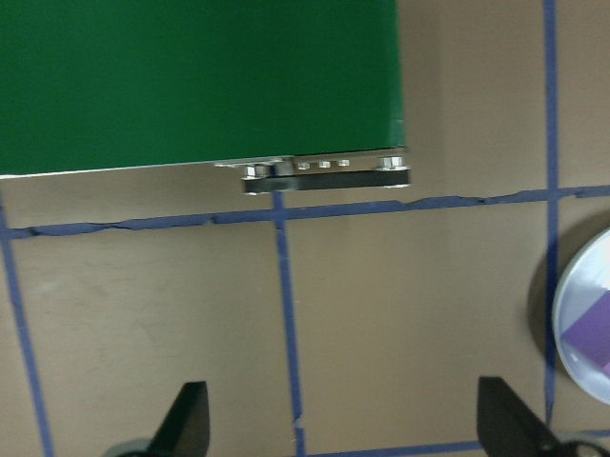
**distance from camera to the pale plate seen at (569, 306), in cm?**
Roughly 40.4 centimetres from the viewpoint.

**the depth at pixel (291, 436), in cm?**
It's about 43.0 centimetres away.

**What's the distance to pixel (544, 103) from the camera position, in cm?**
About 37.5 centimetres from the camera.

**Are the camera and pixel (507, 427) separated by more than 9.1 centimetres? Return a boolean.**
True

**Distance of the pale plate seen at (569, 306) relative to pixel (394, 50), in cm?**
Somewhere around 28.4 centimetres.

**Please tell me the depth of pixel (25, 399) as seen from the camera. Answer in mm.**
Estimated at 421 millimetres.

